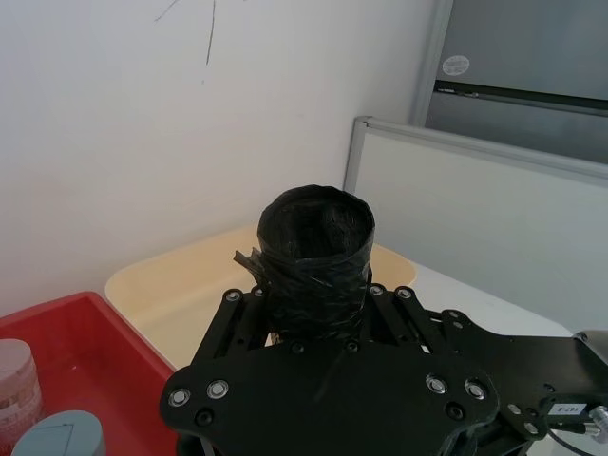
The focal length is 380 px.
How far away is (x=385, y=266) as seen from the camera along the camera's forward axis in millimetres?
623

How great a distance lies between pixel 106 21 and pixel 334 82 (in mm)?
404

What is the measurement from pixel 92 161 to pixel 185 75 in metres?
0.151

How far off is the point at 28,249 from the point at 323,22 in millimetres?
520

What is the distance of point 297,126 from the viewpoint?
64.9cm

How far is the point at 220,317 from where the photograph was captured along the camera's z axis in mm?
149

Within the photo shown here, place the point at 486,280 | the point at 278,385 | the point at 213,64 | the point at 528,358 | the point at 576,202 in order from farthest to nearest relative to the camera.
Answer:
the point at 486,280 > the point at 576,202 > the point at 213,64 > the point at 528,358 > the point at 278,385

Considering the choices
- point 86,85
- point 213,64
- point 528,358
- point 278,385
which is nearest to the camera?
point 278,385

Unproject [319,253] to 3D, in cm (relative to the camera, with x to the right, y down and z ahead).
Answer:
(0.7, 1.0, 15.4)

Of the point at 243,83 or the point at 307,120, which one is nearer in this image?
the point at 243,83

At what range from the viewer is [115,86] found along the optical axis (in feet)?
1.327

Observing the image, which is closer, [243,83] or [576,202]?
[243,83]

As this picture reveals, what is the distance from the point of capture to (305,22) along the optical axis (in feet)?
1.857

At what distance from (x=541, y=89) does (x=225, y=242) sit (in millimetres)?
801

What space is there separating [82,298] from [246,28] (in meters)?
0.390

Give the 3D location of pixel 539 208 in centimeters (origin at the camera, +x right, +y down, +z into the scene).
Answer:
(42.2, -3.7, 66.1)

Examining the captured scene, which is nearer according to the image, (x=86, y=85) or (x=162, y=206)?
(x=86, y=85)

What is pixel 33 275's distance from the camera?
0.403 metres

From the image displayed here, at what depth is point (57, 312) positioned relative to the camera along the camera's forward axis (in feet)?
1.290

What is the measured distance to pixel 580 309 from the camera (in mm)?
672

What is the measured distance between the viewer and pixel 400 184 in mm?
784

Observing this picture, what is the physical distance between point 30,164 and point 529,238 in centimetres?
76.3

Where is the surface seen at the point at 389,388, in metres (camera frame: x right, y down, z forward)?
(0.025, 0.046, 0.108)
